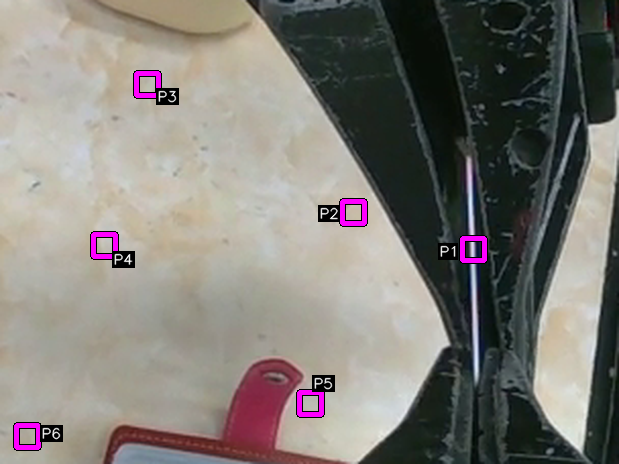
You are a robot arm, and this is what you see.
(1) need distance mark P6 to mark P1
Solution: About 22.5 cm apart.
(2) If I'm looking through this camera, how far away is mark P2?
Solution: Depth: 44.5 cm.
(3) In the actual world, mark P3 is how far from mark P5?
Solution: ~18.7 cm
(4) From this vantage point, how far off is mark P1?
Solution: Mark P1 sits about 19.3 cm away.
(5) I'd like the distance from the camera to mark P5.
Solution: About 38.2 cm from the camera.
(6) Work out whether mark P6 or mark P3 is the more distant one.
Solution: Mark P3 is more distant.
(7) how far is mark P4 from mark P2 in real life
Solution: I'd say 11.7 cm.
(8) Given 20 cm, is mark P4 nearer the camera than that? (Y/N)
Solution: N.
